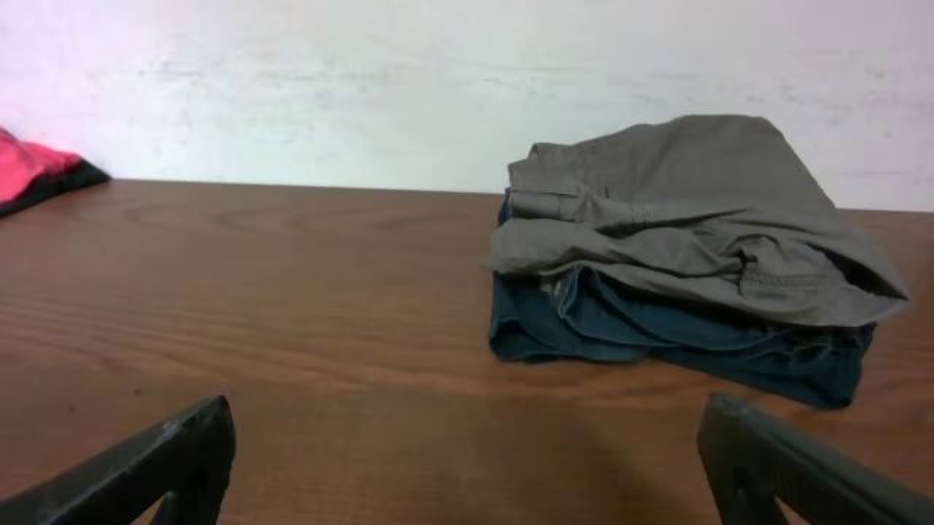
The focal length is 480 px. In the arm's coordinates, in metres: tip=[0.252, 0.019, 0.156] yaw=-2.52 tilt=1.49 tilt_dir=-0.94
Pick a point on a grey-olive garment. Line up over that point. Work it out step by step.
Grey-olive garment: pixel (682, 203)
Going straight down, the gripper lands: below the picture
Offset right in the picture ≈ 0.148 m
Offset up in the picture ≈ 0.240 m
Picture right, in the arm's axes = (cos(yaw), sin(yaw)) = (cos(-2.52), sin(-2.52)) = (-0.813, -0.582)
Picture up, in the arm's axes = (-sin(yaw), cos(yaw)) = (0.582, -0.813)
Move = offset right · picture right + offset up · picture up = 0.148 · (-0.813, -0.582) + 0.240 · (0.582, -0.813) = (0.019, -0.281) m
New position = tip + move = (0.252, 0.019) + (0.019, -0.281) = (0.271, -0.262) m
Length of the move = √(0.019² + (-0.281)²) = 0.282 m
Already lined up (within 0.02 m)? 0.282 ≥ 0.02, so no
